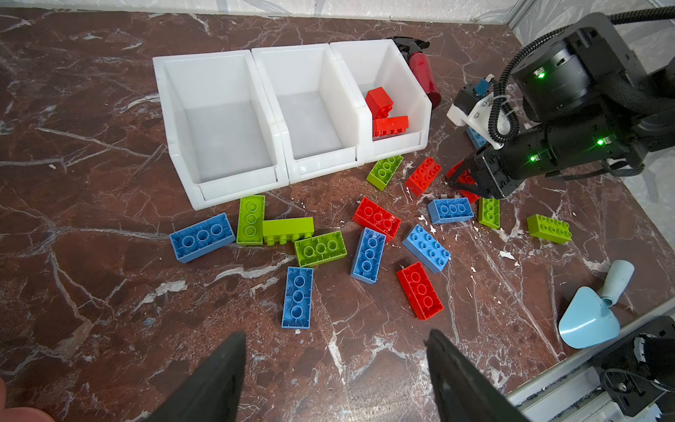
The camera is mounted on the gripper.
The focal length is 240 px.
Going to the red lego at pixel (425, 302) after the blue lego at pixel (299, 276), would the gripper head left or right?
Right.
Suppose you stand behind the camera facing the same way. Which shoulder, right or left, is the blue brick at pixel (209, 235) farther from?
Right.
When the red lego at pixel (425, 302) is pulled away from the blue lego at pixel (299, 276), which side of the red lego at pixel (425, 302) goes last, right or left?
Left.
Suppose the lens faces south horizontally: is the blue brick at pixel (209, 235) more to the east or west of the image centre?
East.
